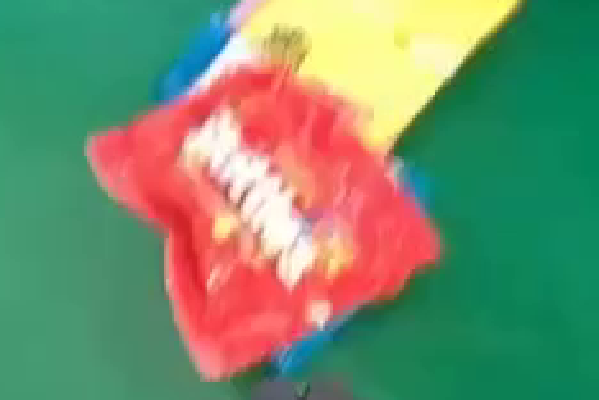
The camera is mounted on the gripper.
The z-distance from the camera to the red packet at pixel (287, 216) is 22.8cm.
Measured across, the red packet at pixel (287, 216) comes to 6.4cm.
